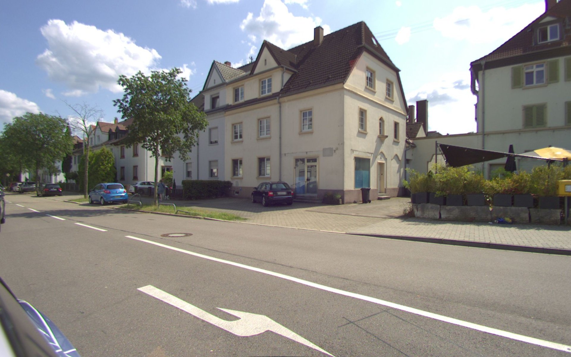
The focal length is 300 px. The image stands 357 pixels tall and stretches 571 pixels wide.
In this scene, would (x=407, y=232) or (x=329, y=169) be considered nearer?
(x=407, y=232)

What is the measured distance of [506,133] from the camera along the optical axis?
2260cm

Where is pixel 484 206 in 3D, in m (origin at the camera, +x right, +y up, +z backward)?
(7.18, -1.01, -10.48)

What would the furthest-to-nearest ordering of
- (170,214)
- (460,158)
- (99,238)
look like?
(460,158) > (170,214) > (99,238)

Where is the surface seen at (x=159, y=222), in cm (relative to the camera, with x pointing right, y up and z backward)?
(-482, -172, -1177)

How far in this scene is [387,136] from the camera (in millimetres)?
21681

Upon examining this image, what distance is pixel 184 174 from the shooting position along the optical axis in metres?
30.7

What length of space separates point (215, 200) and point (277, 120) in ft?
26.3

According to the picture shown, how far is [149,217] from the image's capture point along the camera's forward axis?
1379cm

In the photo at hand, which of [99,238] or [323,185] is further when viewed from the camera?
[323,185]

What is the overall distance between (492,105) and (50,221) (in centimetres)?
2892

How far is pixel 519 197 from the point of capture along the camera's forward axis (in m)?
9.97

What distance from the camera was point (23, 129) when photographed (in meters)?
37.1

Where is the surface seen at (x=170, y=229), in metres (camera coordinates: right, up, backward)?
(-3.55, -1.62, -9.53)

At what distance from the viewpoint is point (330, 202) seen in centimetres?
1793

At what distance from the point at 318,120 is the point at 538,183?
1192 centimetres

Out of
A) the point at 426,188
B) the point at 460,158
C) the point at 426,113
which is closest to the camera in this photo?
the point at 426,188

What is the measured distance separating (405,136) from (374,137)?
6152 millimetres

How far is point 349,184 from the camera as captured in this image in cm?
1846

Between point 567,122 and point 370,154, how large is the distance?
1373 cm

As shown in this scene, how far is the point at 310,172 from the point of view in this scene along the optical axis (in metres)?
23.2

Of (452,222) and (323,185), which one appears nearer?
(452,222)

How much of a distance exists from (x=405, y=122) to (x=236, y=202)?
1609cm
